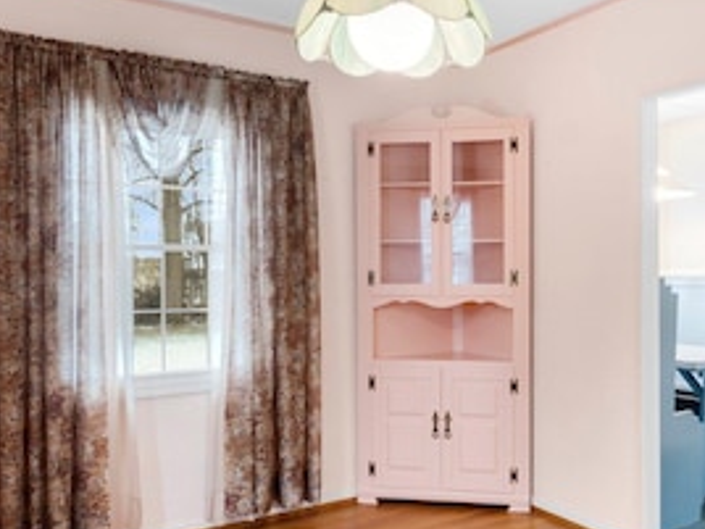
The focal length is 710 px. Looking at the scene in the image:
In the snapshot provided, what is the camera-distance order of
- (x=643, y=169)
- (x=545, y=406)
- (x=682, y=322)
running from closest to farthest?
(x=643, y=169) → (x=545, y=406) → (x=682, y=322)

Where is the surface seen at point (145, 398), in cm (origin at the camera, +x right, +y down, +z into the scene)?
(-98, 68, 383)

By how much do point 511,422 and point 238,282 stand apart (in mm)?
1682

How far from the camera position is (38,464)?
350cm

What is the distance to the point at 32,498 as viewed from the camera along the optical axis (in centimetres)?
350

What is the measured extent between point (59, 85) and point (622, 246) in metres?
2.73

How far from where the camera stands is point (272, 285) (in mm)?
3963

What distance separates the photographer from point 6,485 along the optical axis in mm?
3436

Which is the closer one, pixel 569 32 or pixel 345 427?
pixel 569 32

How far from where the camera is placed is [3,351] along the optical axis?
136 inches

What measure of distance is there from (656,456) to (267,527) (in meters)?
2.10

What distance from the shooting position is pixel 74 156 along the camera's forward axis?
3.63 meters

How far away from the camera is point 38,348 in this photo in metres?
3.50

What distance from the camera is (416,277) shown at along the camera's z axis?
425cm

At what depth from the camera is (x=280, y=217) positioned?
3.98 meters

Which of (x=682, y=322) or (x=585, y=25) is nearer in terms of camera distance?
(x=585, y=25)

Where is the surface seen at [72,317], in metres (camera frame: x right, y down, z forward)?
(-1.23, 0.25, 3.57)

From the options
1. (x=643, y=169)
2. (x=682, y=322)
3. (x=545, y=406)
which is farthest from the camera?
(x=682, y=322)

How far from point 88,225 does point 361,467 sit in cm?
198

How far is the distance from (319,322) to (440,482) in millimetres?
1163

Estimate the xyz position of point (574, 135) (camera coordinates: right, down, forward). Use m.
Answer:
(1.19, -0.68, 3.62)

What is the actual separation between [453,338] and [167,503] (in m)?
1.88
